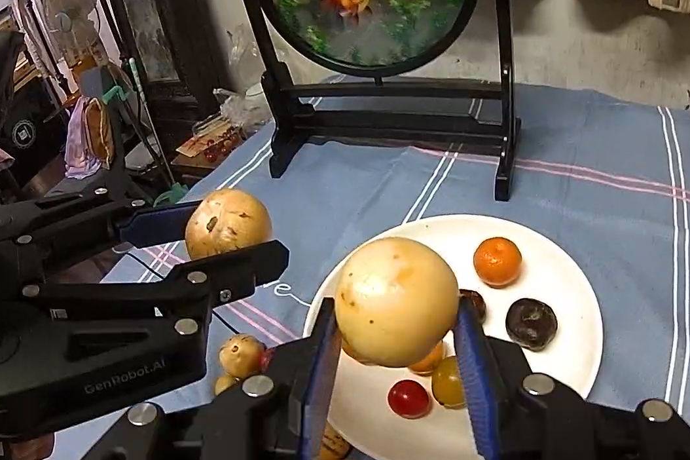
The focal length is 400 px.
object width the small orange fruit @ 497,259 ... 4.5 cm
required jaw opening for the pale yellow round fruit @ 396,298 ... 3.4 cm
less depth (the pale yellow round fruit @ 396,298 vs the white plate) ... the pale yellow round fruit
